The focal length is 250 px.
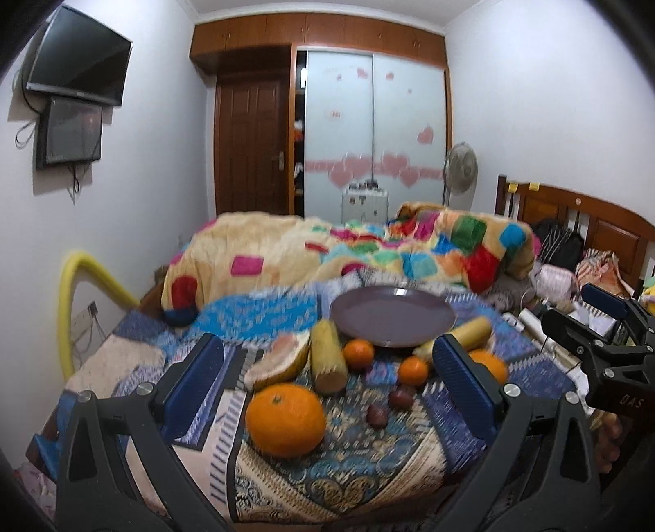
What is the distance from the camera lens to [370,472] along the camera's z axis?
14.5 centimetres

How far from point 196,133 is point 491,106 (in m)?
2.754

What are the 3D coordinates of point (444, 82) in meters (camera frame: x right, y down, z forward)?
(1.169, -1.835, 1.844)

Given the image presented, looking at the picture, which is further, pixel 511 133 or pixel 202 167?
pixel 202 167

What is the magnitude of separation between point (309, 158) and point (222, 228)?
1.508 m

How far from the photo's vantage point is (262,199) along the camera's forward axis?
2.683 m

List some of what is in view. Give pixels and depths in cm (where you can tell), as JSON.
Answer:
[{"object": "purple plate", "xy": [392, 316], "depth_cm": 37.9}, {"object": "corn cob", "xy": [326, 360], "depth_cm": 24.6}, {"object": "pomelo wedge", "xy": [278, 363], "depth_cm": 26.0}, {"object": "colourful quilt", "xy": [327, 253]}, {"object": "wooden headboard", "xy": [593, 222]}, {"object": "yellow foam tube", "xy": [65, 300]}]

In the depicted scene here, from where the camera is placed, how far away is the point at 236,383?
24.8cm

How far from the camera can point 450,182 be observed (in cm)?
170.9

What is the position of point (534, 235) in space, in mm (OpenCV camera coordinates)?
(1184, -163, 1078)

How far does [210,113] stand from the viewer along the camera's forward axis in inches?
89.48

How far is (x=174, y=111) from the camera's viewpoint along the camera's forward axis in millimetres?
1554

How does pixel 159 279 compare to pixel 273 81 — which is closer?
pixel 159 279

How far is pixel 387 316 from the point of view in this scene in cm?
37.9

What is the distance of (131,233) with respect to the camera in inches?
47.23

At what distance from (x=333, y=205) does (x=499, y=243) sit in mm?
1695

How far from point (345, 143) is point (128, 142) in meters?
1.739

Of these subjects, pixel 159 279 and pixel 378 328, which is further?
pixel 159 279
